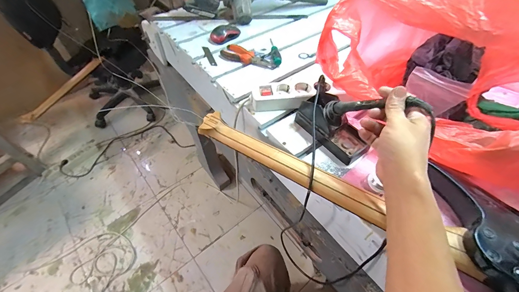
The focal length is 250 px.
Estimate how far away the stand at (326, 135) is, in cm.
50.0
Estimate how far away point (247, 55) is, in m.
0.664
